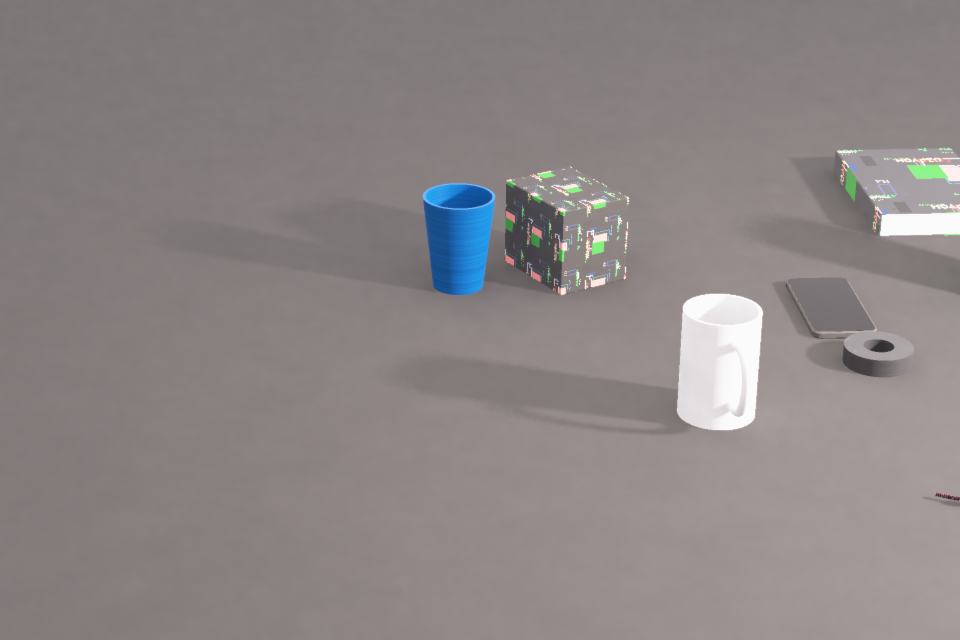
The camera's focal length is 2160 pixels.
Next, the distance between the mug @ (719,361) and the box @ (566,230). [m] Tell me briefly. Looks like 0.35 m.
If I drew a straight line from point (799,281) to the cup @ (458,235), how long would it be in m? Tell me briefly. About 0.39 m apart.
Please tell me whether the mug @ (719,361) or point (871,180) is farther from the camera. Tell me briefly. Point (871,180) lies farther out.
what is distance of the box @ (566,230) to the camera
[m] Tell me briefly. The camera is 2.36 m from the box @ (566,230).
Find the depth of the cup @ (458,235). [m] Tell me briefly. It's about 2.35 m away.
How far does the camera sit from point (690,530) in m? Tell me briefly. The depth is 1.92 m.
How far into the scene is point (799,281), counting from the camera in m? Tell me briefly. Its depth is about 2.41 m.
